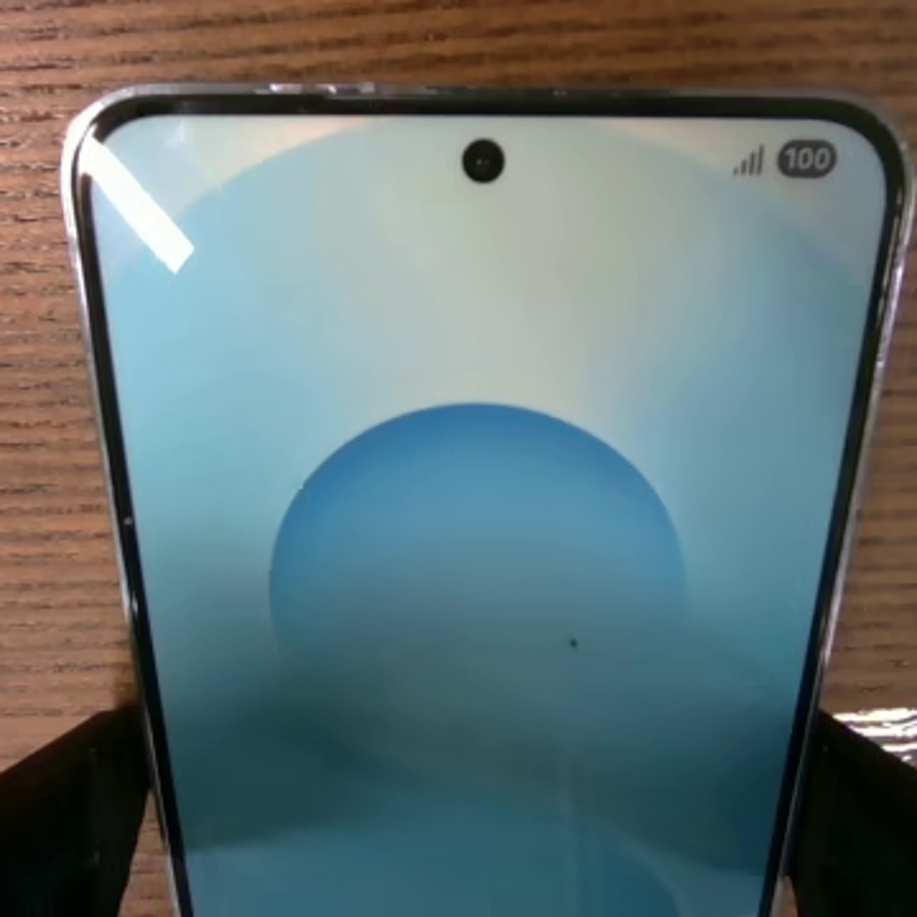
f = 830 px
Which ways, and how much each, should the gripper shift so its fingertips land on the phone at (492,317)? 0.3 cm to the right, 5.2 cm up, 0.0 cm back
